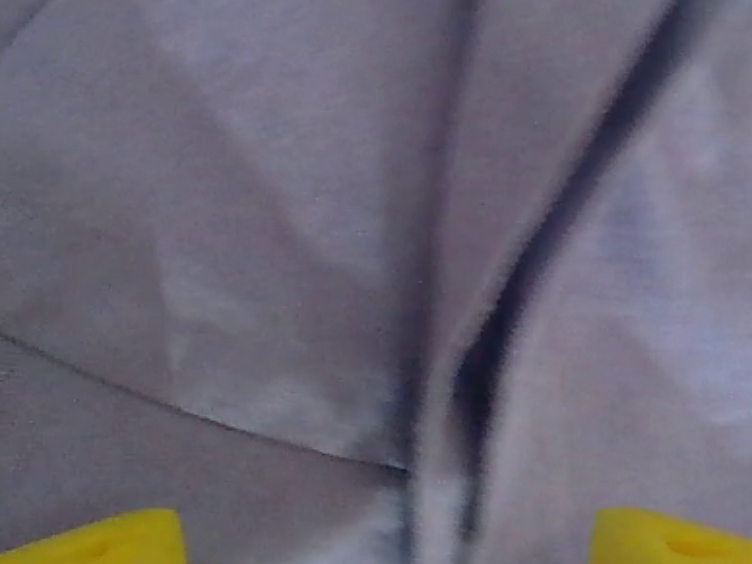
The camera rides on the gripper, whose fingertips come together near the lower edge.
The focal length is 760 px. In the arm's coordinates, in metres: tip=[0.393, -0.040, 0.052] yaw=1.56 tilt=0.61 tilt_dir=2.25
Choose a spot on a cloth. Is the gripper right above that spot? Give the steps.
Cloth: pixel (380, 183)
Where the gripper would land: (294, 474)
Gap right in the image ≈ 0.016 m
Gap up in the image ≈ 0.045 m
Image right, in the arm's axes = (cos(yaw), sin(yaw)) = (cos(1.56), sin(1.56)) = (0.011, 1.000)
Image up, in the arm's axes = (-sin(yaw), cos(yaw)) = (-1.000, 0.011)
Move = gap right × image right + gap up × image up = 0.016 × (0.011, 1.000) + 0.045 × (-1.000, 0.011) = (-0.045, 0.016) m
Goal = tip + move = (0.393, -0.040) + (-0.045, 0.016) = (0.348, -0.024) m
Length of the move = √((-0.045)² + 0.016²) = 0.048 m
Lined up (within 0.02 m)? 0.048 ≥ 0.02, so no
